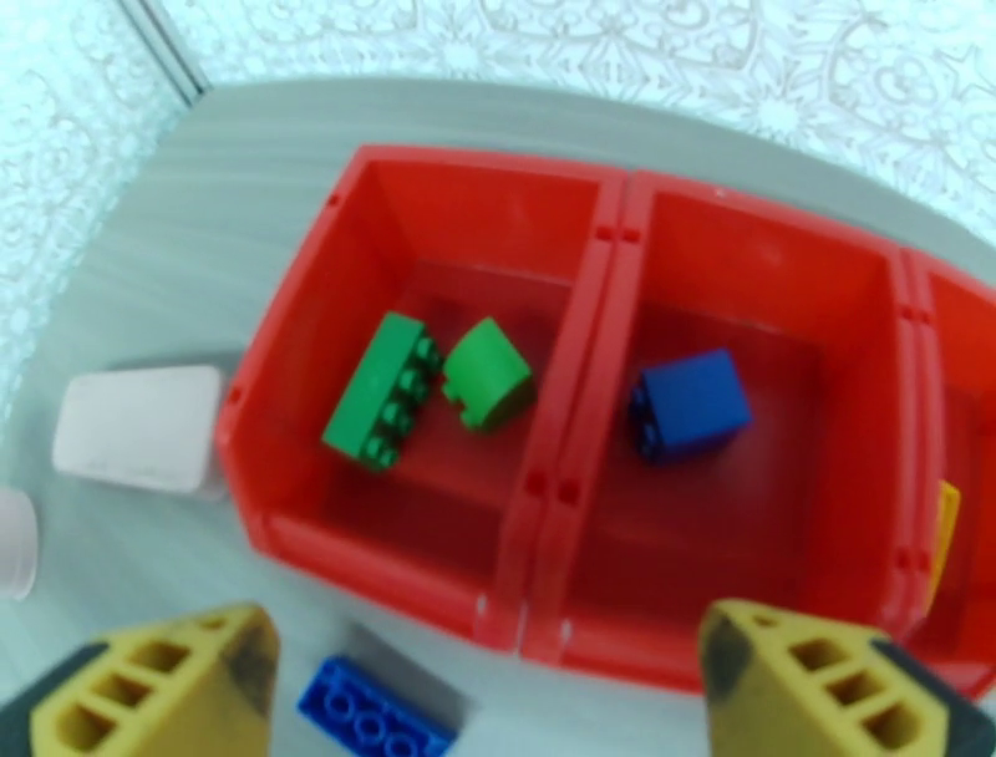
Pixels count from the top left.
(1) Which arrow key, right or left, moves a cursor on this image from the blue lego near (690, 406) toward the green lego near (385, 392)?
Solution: left
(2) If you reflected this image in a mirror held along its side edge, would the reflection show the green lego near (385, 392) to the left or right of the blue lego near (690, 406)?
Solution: right
